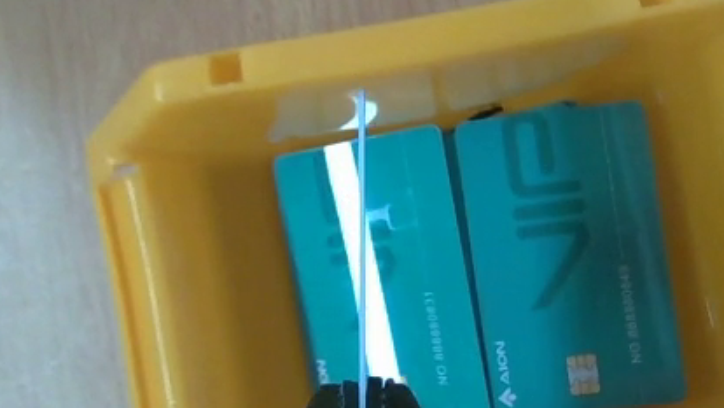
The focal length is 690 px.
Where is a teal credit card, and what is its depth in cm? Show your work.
Position in the image: (558, 184)
Opposite edges: (473, 277), (664, 249)
Span in pixels = sqrt((664 - 473)^2 + (277 - 249)^2) = 193 px
True span: about 5.4 cm
Depth = focal length * true span / span in pixels = 690 * 5.4 / 193 = 19.3 cm
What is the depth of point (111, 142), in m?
0.172
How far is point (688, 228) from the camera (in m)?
0.197
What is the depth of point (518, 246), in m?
0.196
